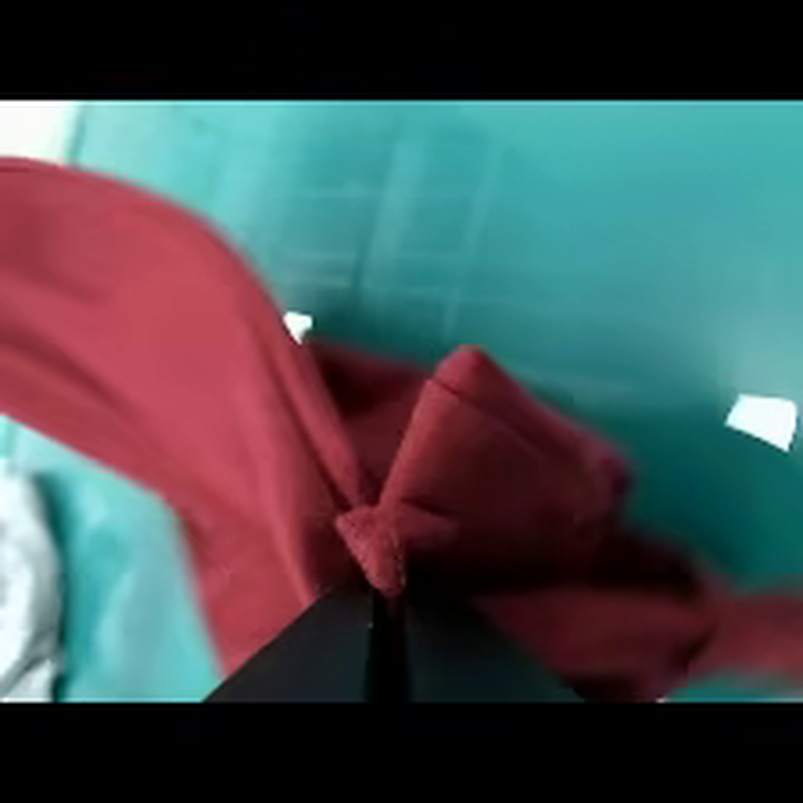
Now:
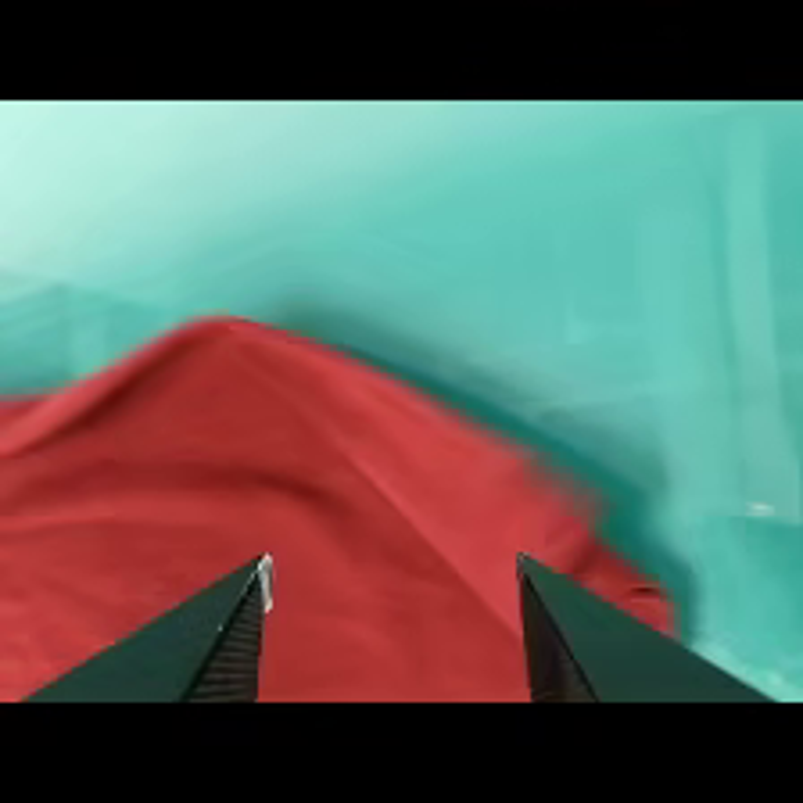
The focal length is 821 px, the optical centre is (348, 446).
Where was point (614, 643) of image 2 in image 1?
on the gripper
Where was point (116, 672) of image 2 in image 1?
on the gripper
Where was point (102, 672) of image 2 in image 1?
on the gripper
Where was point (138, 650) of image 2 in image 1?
on the gripper
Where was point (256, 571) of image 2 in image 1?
on the gripper
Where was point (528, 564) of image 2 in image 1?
on the gripper
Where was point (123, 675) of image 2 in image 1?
on the gripper
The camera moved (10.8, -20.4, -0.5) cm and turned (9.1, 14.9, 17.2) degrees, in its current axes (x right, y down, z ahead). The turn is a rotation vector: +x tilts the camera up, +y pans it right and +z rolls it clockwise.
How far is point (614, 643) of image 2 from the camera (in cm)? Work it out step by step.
In image 1: it moves with the camera, so can't triangulate
Depth ~ 14.4 cm
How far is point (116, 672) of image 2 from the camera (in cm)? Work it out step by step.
In image 1: it moves with the camera, so can't triangulate
Depth ~ 13.7 cm
